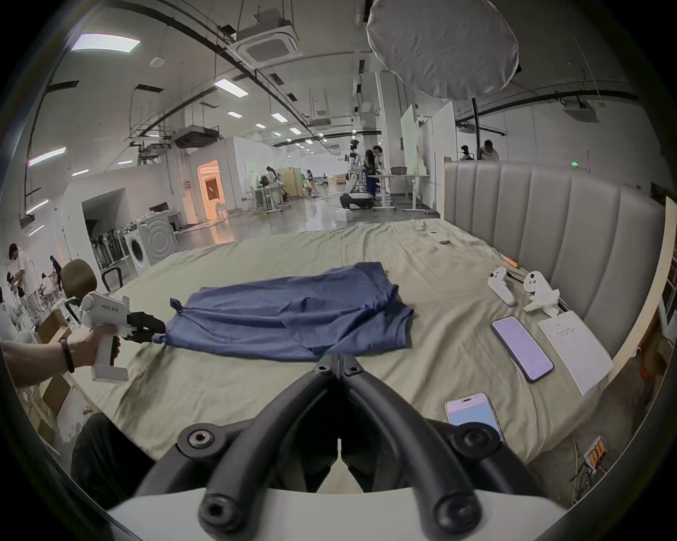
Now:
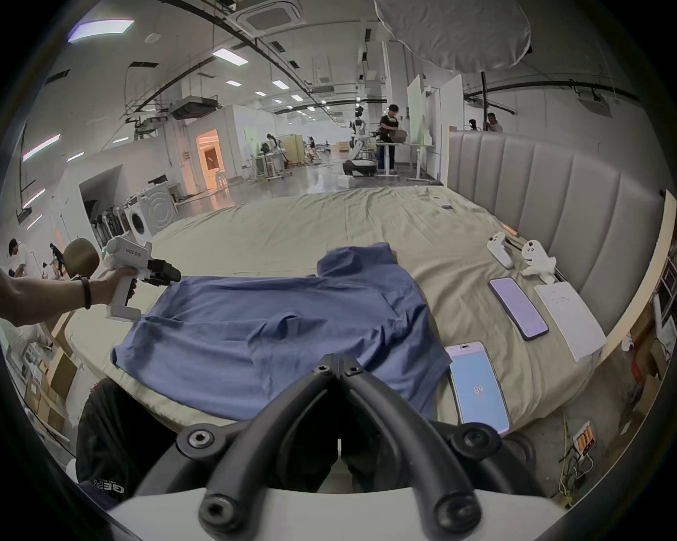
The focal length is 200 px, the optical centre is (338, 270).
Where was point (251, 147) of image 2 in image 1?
[251, 179]
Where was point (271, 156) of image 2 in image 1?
[270, 189]
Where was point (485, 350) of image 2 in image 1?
[489, 401]
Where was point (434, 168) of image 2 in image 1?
[430, 197]
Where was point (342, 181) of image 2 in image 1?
[339, 214]
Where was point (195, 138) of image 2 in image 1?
[196, 168]
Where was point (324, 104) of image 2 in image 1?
[321, 137]
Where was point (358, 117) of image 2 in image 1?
[353, 150]
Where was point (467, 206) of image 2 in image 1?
[465, 239]
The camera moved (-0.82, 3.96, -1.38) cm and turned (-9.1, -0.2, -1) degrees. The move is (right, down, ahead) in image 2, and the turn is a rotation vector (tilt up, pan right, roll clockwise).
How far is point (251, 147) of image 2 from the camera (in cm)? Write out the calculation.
Match in image 1: (251, 179)
Lens distortion: too large to triangulate
Depth ~ 596.3 cm
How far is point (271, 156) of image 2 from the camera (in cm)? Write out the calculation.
Match in image 1: (270, 189)
Lens distortion: too large to triangulate
Depth ~ 537.8 cm
